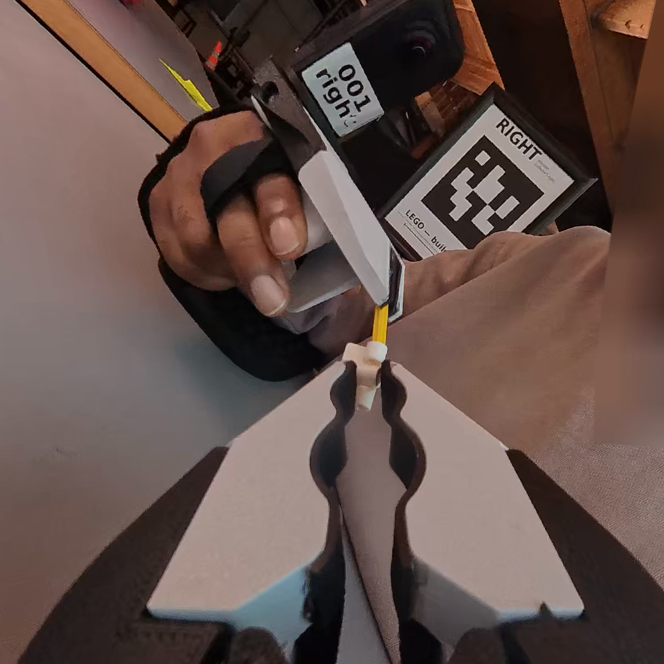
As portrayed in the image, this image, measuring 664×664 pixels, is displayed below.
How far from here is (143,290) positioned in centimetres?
29.5

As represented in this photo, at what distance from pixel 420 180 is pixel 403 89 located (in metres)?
0.612

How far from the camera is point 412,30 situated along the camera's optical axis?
0.791 ft

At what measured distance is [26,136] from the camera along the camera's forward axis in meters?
0.323

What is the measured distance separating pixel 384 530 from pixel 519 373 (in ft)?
0.493

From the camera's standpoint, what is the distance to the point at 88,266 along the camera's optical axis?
268mm

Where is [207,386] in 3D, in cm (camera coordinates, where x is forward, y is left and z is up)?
(27.2, 7.4, -3.6)

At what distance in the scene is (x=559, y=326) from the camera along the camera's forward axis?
0.323 m

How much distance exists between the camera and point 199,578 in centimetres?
6.5

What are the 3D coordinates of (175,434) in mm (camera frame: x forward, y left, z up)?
(217, 75, -53)

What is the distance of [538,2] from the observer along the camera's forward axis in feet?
12.404

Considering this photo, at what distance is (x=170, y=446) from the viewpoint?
0.207 meters

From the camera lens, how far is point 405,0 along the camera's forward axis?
0.763ft

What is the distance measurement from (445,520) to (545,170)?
837mm

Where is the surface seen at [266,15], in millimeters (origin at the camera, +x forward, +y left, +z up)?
(5764, 681, 3444)
